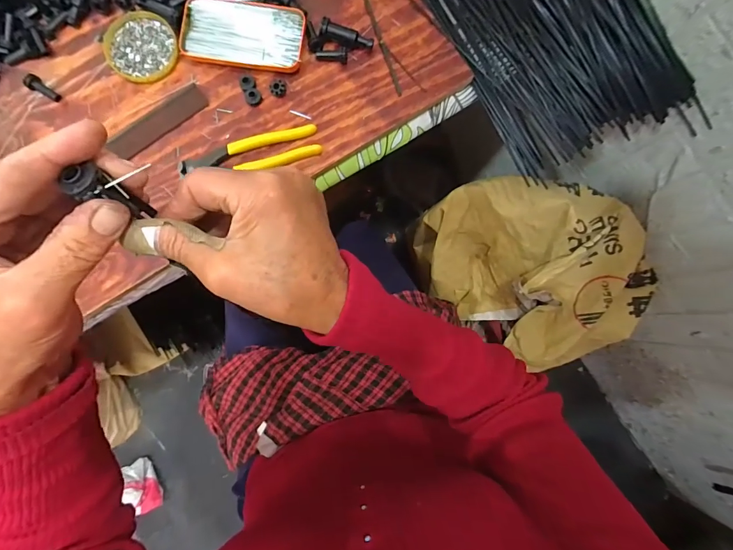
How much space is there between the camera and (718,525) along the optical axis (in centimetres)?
99.5

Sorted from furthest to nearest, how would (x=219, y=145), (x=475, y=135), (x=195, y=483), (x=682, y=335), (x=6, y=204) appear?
1. (x=195, y=483)
2. (x=475, y=135)
3. (x=682, y=335)
4. (x=219, y=145)
5. (x=6, y=204)

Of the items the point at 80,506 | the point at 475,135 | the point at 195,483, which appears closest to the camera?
the point at 80,506

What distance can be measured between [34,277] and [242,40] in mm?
396

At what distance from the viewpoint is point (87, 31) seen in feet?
1.51

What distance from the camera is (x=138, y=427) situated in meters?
1.14

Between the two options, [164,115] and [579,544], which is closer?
[579,544]

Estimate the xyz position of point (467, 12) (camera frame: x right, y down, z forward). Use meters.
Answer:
(0.131, -0.339, 0.476)

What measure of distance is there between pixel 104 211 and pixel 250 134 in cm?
30.6

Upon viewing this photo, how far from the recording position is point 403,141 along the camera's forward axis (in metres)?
0.49

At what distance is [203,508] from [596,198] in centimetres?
135.4

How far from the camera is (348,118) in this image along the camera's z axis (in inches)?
18.07

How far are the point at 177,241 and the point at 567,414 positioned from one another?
155.2cm

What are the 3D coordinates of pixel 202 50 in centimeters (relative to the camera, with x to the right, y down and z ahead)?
(-20.1, -27.5, 45.3)

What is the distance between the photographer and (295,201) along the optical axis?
202 millimetres

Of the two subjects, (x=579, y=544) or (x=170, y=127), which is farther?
(x=170, y=127)

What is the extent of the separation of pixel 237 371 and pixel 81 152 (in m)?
0.42

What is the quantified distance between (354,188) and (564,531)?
117.9 cm

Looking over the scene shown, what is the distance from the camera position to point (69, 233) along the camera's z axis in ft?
0.58

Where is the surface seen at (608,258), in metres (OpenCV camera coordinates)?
(0.432, -0.029, 0.660)

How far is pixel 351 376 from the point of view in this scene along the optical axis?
49.3 centimetres

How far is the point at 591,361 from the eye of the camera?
3.705 feet

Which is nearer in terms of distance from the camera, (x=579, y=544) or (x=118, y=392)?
(x=579, y=544)
